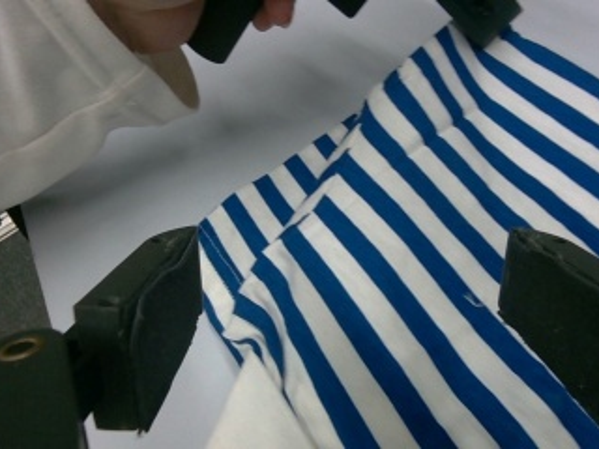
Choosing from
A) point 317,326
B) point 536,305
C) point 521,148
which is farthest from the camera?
point 521,148

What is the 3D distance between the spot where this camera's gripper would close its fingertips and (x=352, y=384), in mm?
51

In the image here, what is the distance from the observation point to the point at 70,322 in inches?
7.98

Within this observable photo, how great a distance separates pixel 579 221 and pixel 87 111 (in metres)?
0.210

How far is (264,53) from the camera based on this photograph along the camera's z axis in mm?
268

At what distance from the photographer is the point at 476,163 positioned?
6.69 inches

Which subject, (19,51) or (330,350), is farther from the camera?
(19,51)

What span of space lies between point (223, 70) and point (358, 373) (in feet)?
0.705

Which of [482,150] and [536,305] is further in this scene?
[482,150]

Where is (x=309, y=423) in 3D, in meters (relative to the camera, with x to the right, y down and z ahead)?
(0.003, 0.063, 0.129)

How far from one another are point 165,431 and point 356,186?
4.98 inches

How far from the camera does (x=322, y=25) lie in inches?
10.52

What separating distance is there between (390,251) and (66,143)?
0.506 ft

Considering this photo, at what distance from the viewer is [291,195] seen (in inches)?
7.96

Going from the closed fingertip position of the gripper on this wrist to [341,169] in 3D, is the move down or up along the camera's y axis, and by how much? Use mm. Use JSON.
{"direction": "up", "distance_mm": 31}

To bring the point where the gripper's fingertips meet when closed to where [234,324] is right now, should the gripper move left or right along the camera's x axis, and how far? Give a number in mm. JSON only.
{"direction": "left", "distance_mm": 38}

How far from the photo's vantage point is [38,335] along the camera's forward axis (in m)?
0.064

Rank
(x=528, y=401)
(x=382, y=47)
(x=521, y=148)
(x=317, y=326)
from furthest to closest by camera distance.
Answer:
(x=382, y=47) > (x=521, y=148) > (x=317, y=326) > (x=528, y=401)

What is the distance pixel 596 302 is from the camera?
6.5 centimetres

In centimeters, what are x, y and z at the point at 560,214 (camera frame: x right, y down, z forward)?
(10.1, -0.4, 15.3)

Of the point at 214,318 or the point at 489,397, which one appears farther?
the point at 214,318

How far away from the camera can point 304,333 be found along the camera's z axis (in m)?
0.148

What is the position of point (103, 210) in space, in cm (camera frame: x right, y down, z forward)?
(-11.1, -0.8, 23.4)

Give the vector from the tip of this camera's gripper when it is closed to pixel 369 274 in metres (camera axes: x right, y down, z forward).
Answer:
(0.013, 0.012, 0.041)

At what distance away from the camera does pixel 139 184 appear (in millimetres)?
237

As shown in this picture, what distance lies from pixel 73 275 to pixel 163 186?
2.58 inches

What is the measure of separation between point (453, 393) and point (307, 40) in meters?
0.225
